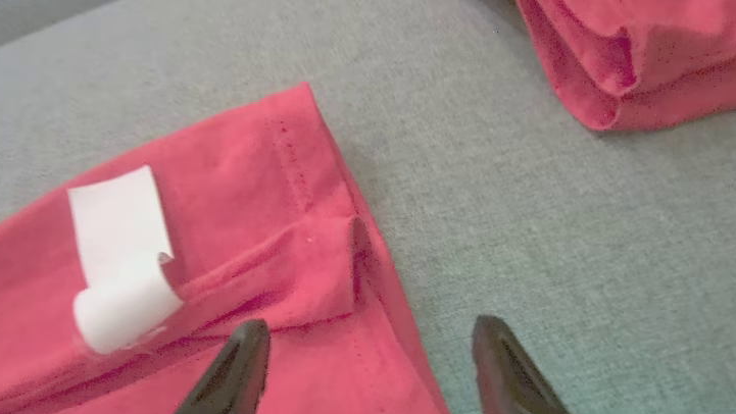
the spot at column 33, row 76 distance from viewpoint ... 10.5 inches
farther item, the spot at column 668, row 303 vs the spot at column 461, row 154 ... the spot at column 461, row 154
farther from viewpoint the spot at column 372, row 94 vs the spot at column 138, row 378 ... the spot at column 372, row 94
